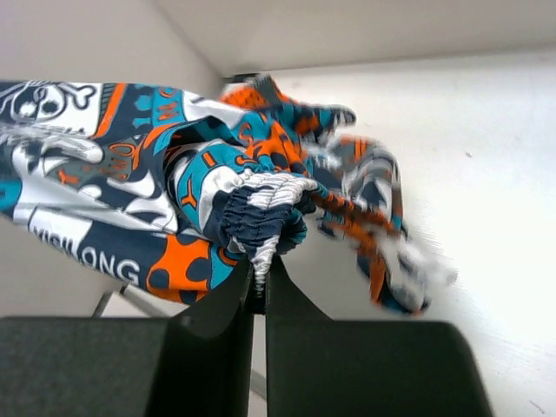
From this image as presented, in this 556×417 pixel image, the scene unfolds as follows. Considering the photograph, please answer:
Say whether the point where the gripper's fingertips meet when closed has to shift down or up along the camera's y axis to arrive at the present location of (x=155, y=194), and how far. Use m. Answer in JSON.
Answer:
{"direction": "up", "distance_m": 0.025}

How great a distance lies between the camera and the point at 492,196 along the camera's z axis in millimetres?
523

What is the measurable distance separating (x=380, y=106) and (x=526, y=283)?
1.373 ft

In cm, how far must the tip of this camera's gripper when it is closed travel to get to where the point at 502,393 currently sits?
45.8

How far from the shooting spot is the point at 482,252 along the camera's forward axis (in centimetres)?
50.1

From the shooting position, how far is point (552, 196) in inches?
18.96

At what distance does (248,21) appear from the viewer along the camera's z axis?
0.800m

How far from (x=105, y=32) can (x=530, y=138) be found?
0.925 metres

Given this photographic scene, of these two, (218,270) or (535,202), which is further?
(535,202)

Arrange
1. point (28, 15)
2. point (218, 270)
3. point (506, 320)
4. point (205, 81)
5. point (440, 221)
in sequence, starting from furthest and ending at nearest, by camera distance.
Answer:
point (205, 81), point (28, 15), point (440, 221), point (506, 320), point (218, 270)

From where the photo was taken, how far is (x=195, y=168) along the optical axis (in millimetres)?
143

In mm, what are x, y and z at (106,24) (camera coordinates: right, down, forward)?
(-417, -459, 815)

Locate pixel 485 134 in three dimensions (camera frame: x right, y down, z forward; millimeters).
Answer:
(349, -134, 567)

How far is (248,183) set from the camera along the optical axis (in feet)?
0.433

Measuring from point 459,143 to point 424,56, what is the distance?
0.742ft

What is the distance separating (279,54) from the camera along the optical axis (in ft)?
2.861

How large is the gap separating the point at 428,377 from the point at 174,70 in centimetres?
109.2

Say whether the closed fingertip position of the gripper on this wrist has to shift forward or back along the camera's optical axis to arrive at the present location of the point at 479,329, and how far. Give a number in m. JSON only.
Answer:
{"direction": "forward", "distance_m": 0.317}

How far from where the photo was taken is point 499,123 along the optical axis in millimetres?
561

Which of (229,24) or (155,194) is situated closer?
(155,194)

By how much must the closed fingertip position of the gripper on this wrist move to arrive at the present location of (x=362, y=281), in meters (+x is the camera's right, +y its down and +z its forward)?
(0.148, 0.098, 0.420)

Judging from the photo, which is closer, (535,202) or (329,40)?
(535,202)

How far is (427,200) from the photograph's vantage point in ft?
1.874

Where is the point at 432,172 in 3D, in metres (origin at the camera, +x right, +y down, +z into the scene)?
(0.268, -0.072, 0.587)

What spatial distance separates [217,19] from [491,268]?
2.644 feet

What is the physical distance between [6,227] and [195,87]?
62.7 centimetres

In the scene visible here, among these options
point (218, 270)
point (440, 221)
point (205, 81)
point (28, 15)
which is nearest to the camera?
point (218, 270)
